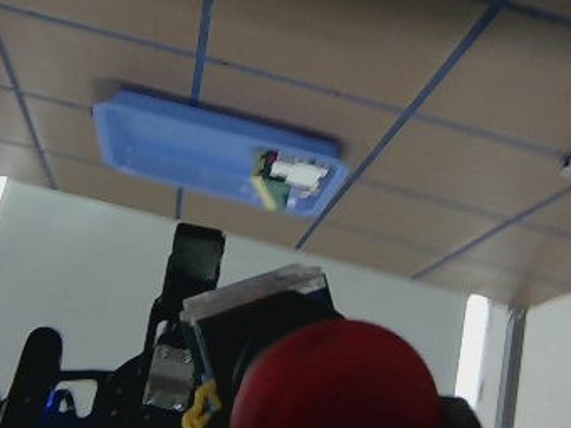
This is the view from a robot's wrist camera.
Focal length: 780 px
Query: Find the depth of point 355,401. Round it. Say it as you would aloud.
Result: fourteen centimetres
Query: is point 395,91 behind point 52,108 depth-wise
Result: nope
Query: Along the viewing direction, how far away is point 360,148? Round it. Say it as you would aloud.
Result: ninety-nine centimetres
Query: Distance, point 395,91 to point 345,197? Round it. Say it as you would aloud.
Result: thirty-seven centimetres
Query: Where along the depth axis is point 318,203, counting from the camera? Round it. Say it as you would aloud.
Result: one hundred thirteen centimetres
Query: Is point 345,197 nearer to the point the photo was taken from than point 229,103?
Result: nope
